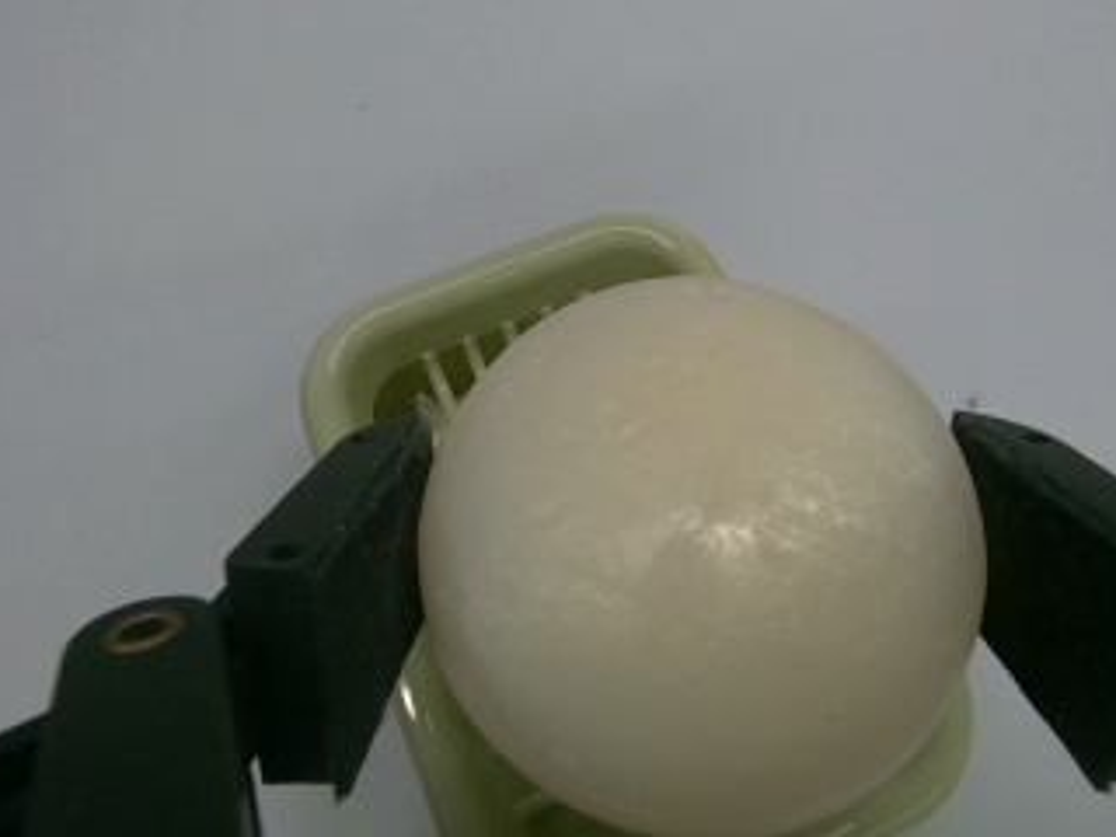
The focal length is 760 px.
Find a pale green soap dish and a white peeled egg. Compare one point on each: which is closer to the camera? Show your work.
Pale green soap dish: pixel (406, 350), depth ≈ 15.1 cm
White peeled egg: pixel (706, 545), depth ≈ 7.3 cm
Comparison: 7.3 < 15.1
Closer to the camera: white peeled egg
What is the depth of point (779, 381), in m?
0.081
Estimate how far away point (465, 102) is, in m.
0.209
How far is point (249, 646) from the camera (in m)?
0.066
